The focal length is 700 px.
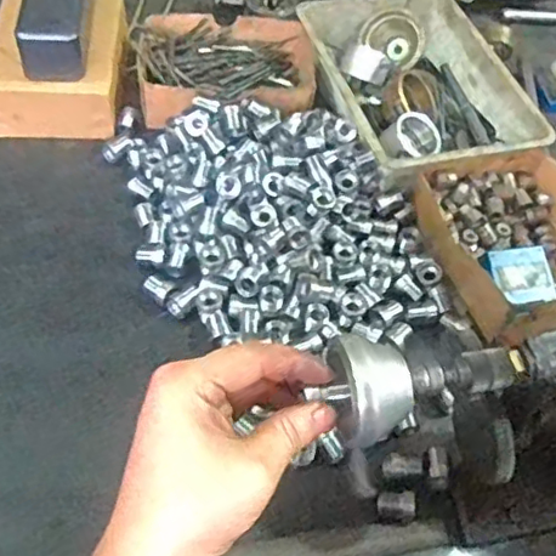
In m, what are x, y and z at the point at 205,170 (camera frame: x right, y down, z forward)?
(-0.064, -0.095, 0.614)

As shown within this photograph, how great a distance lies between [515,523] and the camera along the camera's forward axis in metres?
0.471

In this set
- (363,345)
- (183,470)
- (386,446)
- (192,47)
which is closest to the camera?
(183,470)

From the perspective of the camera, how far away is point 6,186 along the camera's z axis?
0.631m

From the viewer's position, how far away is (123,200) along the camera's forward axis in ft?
2.065

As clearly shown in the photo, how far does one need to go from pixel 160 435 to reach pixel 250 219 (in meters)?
0.309

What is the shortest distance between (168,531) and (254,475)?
4.1 centimetres

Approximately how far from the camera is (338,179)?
616 mm

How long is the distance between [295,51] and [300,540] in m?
0.511

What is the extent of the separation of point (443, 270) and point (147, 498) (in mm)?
374

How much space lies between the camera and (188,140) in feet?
2.054

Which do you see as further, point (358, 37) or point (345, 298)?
point (358, 37)

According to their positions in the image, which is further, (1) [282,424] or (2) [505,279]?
(2) [505,279]

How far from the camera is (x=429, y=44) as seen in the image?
2.525 feet

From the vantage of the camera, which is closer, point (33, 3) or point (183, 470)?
point (183, 470)

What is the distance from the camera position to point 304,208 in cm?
59.9

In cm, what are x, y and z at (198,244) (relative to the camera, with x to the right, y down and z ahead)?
(-6.6, -2.8, 57.9)

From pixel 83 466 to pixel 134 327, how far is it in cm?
11.6

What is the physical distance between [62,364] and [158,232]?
0.448 feet

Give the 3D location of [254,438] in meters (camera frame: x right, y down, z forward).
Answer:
(-0.010, 0.070, 0.309)

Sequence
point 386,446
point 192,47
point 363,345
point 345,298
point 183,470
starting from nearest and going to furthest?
point 183,470 → point 363,345 → point 386,446 → point 345,298 → point 192,47

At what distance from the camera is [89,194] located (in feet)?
2.074

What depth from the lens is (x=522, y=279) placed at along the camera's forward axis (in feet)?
1.892
